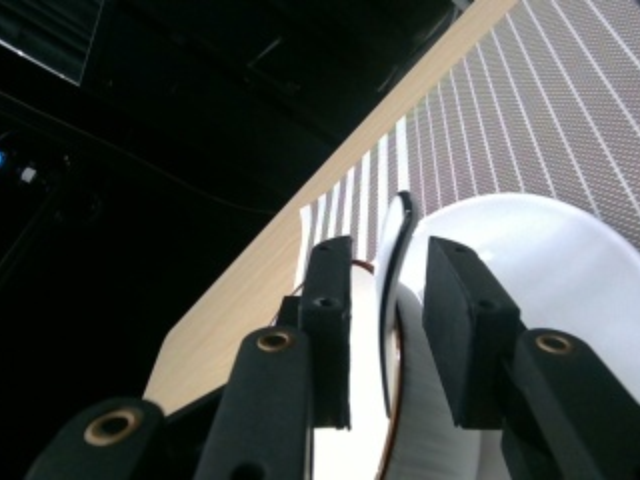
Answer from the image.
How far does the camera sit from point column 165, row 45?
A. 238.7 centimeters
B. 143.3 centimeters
B. 143.3 centimeters
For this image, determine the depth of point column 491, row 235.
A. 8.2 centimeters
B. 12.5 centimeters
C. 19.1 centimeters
C. 19.1 centimeters
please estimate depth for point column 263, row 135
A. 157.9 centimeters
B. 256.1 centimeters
A. 157.9 centimeters
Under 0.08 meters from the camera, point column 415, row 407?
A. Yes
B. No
B. No
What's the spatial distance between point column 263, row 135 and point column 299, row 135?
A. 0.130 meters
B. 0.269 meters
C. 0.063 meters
A. 0.130 meters
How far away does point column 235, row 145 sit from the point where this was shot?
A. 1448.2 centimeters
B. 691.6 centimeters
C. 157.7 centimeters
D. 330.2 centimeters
C. 157.7 centimeters
